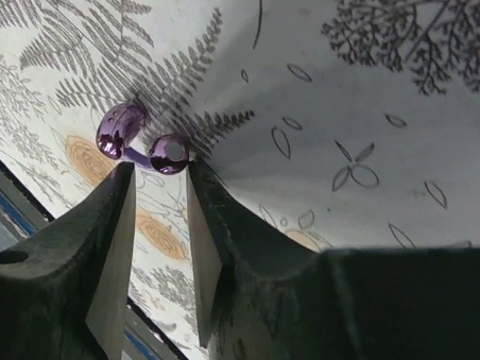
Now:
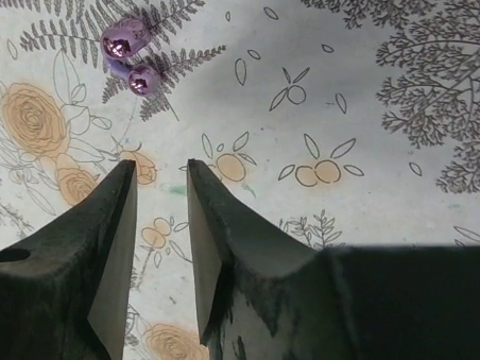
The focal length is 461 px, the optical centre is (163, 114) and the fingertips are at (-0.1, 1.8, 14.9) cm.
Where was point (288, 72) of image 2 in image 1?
[344, 148]
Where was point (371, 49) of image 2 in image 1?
[471, 125]
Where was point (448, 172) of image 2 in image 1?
out of view
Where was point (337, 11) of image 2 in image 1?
[398, 69]
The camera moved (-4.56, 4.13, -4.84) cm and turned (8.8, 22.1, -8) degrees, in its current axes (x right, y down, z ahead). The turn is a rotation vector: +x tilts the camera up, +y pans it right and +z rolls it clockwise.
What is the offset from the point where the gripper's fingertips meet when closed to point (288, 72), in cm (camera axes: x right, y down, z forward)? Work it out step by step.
Same point in image 1: (344, 148)
Lens distortion: small
Corrected for the turn = (344, 148) rotated by (-8.8, -22.1, 8) degrees = (149, 228)
Shift in y = 228 − 72 = 156 px
Pixels from centre = 228 − 114 = 114 px
Depth = (focal length × move down − pixels from centre × move ahead) / shift = (461 × 4.13 − 114 × (-4.84)) / 156 = (1903.93 − (-551.76)) / 156 = 2455.69 / 156 = 15.7 cm
Right of the camera = (x − centre x) × depth / focal length = (288 − 163) × 15.7 / 461 = 4.3 cm
Down from the camera = (y − centre y) × depth / focal length = (72 − 114) × 15.7 / 461 = -1.4 cm
From the fingertips = (right, down, depth) − fingertips = (4.3, -1.4, 15.7) − (-0.1, 1.8, 14.9) = (4.4, -3.2, 0.8) cm
Would closing now pinch that exact spot? no
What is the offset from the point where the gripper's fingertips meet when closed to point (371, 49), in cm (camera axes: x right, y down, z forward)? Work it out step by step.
Same point in image 1: (471, 125)
Lens distortion: small
Corrected for the turn = (471, 125) rotated by (-8.8, -22.1, 8) degrees = (253, 216)
Shift in y = 216 − 49 = 167 px
Pixels from centre = 216 − 114 = 102 px
Depth = (focal length × move down − pixels from centre × move ahead) / shift = (461 × 4.13 − 102 × (-4.84)) / 167 = (1903.93 − (-493.68)) / 167 = 2397.61 / 167 = 14.4 cm
Right of the camera = (x − centre x) × depth / focal length = (371 − 163) × 14.4 / 461 = 6.5 cm
Down from the camera = (y − centre y) × depth / focal length = (49 − 114) × 14.4 / 461 = -2.0 cm
From the fingertips = (right, down, depth) − fingertips = (6.5, -2.0, 14.4) − (-0.1, 1.8, 14.9) = (6.6, -3.8, -0.5) cm
Would closing now pinch that exact spot? no
